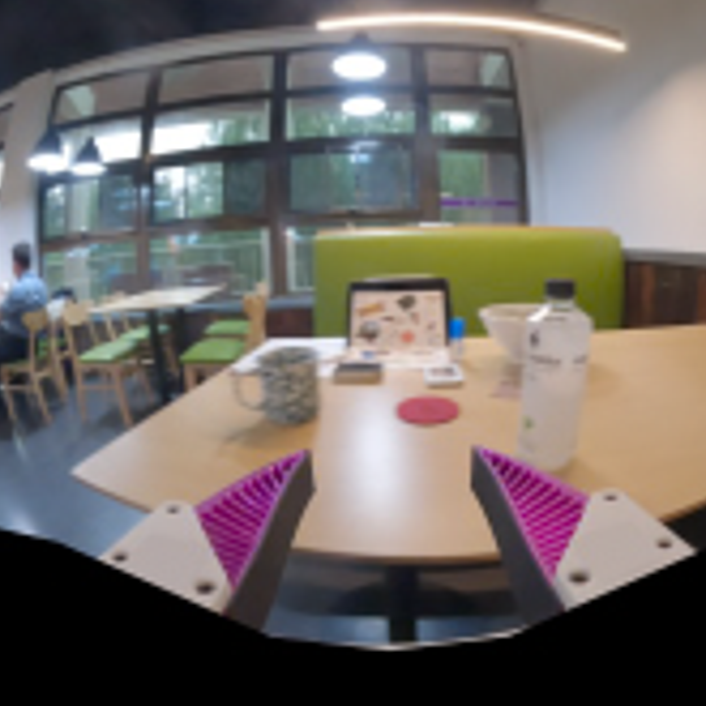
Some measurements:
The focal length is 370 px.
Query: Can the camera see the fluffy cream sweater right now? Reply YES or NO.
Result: NO
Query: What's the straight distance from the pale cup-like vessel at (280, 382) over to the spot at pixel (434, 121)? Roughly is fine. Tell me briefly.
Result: Estimated: 10 feet.
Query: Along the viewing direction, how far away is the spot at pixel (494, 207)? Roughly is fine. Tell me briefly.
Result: Estimated at 9 feet.
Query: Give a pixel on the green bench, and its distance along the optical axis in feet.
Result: (468, 275), 5 feet
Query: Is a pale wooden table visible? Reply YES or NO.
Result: YES
